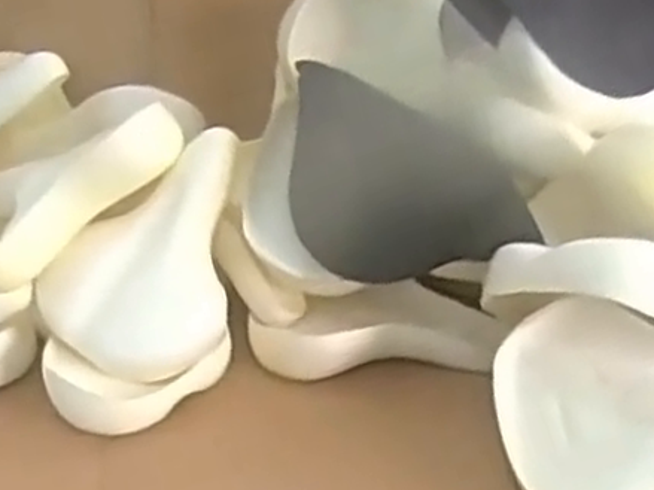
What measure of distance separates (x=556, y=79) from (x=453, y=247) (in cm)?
18.9

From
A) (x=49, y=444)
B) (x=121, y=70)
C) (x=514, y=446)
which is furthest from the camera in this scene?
(x=121, y=70)

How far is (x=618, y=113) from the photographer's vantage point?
1.028 metres

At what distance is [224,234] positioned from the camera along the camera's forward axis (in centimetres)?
104.5

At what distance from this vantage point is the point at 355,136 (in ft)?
3.132

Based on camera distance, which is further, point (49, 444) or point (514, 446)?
point (49, 444)

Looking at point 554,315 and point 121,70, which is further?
point 121,70

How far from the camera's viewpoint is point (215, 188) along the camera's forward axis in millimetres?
1012

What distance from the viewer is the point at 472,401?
95.5cm

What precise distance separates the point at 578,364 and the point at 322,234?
0.808ft

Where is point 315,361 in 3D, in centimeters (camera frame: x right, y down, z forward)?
(-1.2, 11.1, 101.3)

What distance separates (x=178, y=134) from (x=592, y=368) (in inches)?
16.92

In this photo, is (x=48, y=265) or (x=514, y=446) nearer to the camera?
(x=514, y=446)

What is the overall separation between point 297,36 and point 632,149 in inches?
14.49

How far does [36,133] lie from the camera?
1202 mm

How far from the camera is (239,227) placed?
1.045 meters

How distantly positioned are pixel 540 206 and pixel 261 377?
32.9 cm

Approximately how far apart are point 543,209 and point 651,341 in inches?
8.98

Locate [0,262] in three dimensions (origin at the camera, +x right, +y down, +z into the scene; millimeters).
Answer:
(-296, 16, 929)

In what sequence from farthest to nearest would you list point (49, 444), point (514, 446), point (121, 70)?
1. point (121, 70)
2. point (49, 444)
3. point (514, 446)

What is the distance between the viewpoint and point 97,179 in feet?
3.197

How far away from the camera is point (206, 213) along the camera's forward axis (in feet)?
3.305

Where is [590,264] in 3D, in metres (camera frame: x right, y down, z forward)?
(0.203, 0.016, 0.867)
